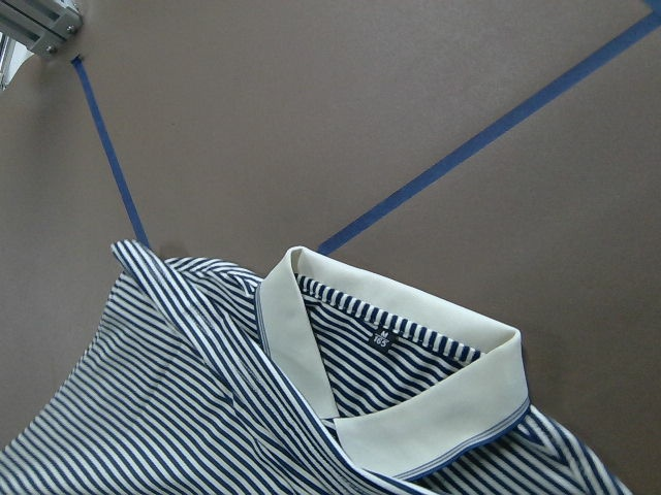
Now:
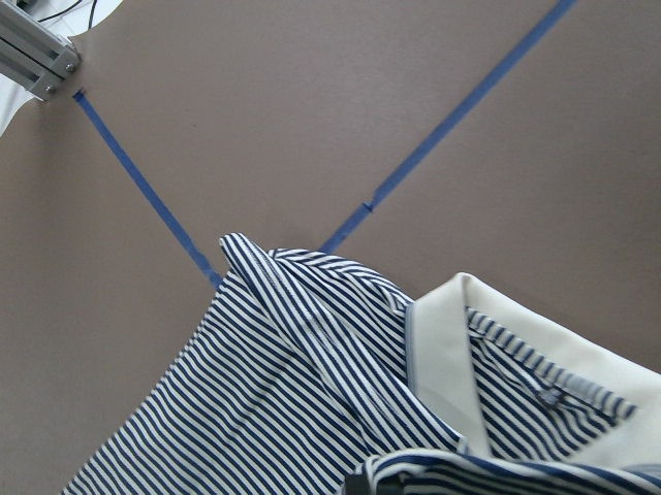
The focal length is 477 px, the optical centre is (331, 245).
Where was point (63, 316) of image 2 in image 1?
[35, 285]
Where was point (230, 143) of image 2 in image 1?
[200, 153]
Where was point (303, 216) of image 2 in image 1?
[248, 250]
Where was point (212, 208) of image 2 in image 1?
[172, 218]
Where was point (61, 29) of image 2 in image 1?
out of view
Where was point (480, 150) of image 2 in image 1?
[426, 230]
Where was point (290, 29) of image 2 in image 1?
[279, 37]
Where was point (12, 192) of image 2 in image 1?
[10, 148]
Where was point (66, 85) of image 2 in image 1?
[67, 47]
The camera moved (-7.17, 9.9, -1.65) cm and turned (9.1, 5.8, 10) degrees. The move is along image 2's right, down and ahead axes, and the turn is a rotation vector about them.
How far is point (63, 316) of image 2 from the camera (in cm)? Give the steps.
Same point in image 1: (35, 285)
Lens distortion: small
Without the rotation = (35, 285) rotated by (-9.1, -5.8, -10) degrees = (-29, 430)
Parallax in y = 430 - 316 = 114 px
Pixels from centre = 430 - 245 = 185 px
Depth = (focal length * move down - pixels from centre * move ahead) / parallax = (477 * 9.9 - 185 * (-1.65)) / 114 = (4722.3 - (-305.25)) / 114 = 5027.55 / 114 = 44.1 cm
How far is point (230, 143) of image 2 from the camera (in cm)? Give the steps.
Same point in image 1: (200, 153)
Lens distortion: small
Without the rotation = (200, 153) rotated by (-9.1, -5.8, -10) degrees = (141, 256)
Parallax in y = 256 - 143 = 113 px
Pixels from centre = 256 - 245 = 11 px
Depth = (focal length * move down - pixels from centre * move ahead) / parallax = (477 * 9.9 - 11 * (-1.65)) / 113 = (4722.3 - (-18.15)) / 113 = 4740.45 / 113 = 42.0 cm
